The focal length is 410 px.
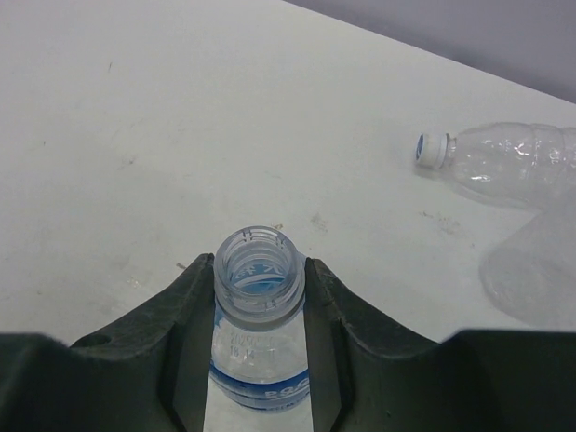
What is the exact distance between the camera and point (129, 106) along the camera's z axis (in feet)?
1.385

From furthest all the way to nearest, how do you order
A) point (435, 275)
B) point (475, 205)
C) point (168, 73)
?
point (168, 73) → point (475, 205) → point (435, 275)

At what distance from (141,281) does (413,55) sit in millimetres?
387

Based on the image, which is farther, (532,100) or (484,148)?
(532,100)

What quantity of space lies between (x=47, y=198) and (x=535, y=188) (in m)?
0.467

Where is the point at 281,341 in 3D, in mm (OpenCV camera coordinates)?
(-3, 46, 149)

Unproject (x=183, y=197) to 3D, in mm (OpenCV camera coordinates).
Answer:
(-99, -17, 380)

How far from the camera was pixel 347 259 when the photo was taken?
0.363 meters

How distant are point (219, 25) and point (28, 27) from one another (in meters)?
0.229

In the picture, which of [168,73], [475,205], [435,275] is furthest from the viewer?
[168,73]

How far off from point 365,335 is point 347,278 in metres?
0.281

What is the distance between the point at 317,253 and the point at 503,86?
0.970ft

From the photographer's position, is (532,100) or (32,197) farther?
(532,100)

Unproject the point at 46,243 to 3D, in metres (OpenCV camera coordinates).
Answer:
(-0.219, 0.025, 0.353)

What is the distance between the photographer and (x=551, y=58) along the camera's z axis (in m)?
0.435

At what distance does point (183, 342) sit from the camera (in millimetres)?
85

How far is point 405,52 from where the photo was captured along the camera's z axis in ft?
1.558

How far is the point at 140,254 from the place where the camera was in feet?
1.162

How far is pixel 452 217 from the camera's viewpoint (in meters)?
0.386

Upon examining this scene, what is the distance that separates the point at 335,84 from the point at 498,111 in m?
0.178

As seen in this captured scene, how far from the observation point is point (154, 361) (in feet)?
0.210

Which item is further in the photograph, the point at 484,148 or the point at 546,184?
the point at 546,184

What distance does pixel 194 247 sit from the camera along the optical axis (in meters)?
0.360
